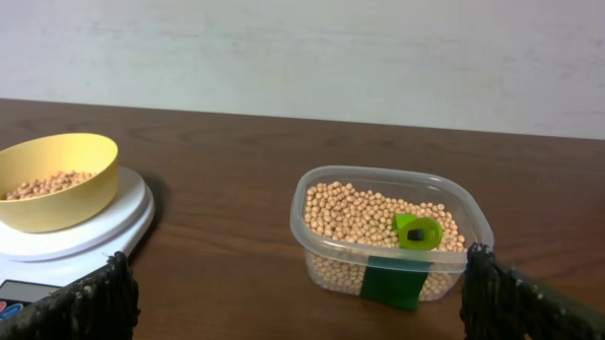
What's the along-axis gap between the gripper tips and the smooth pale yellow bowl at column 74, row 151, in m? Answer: 0.254 metres
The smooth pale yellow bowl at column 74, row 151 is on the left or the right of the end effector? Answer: left
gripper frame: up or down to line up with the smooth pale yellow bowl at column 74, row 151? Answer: down
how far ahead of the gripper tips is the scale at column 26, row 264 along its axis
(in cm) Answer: 14.4 centimetres
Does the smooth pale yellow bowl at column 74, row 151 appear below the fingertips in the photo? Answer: no
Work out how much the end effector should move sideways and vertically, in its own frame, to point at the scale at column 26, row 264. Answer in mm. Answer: 226 millimetres to the left, 115 millimetres down
